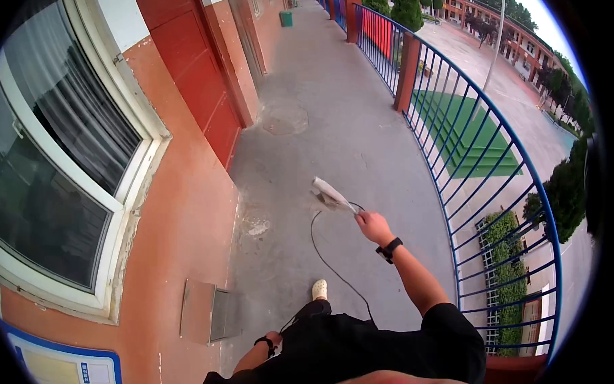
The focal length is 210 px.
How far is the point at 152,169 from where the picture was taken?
0.79 metres

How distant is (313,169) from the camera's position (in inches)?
72.21

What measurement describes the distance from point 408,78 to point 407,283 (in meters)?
2.17

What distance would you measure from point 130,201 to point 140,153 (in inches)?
9.96

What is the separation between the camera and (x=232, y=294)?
1.14m

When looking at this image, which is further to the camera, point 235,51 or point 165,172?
point 235,51

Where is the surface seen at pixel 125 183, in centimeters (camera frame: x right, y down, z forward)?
(-81.0, -3.3, 66.4)

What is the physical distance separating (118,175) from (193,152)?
1.634ft

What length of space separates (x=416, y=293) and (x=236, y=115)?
2.18 metres

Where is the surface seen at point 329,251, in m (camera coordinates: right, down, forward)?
(0.171, 0.443, 1.505)

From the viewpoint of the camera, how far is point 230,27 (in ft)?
4.77

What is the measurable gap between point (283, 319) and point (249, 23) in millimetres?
3281

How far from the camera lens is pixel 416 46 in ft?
4.87

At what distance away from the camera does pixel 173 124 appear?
0.89 meters

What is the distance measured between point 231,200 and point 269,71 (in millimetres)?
2232

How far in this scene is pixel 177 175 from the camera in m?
0.95

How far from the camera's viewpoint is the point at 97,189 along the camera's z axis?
1.591ft

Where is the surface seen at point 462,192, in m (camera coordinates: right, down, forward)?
(5.325, 0.054, 5.551)

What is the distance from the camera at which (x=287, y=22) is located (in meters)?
3.97
